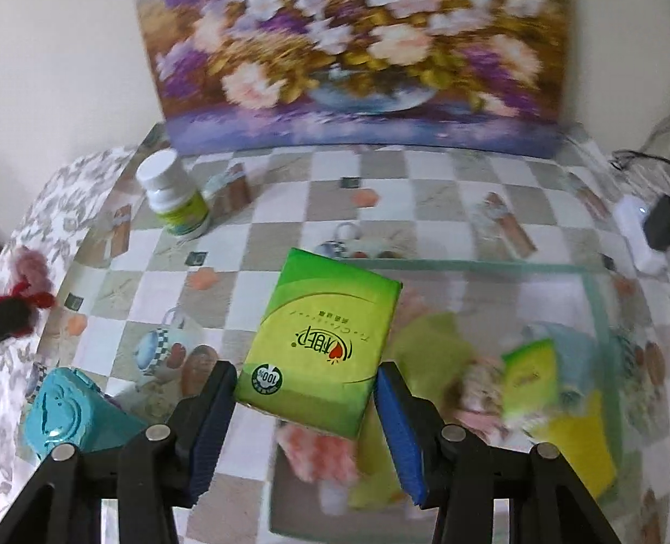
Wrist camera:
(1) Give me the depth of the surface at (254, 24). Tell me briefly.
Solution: Depth: 33.6 centimetres.
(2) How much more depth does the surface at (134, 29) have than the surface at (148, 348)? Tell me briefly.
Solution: I'd say 6.7 centimetres.
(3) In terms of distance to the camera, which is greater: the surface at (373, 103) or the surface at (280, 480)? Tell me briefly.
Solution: The surface at (373, 103) is further.
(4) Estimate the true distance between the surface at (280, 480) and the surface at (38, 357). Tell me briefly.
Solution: Best guess: 32.0 centimetres.
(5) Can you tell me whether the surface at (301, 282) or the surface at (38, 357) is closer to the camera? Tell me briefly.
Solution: The surface at (301, 282) sits closer.
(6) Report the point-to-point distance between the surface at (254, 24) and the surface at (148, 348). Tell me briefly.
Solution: Close to 41.2 centimetres.
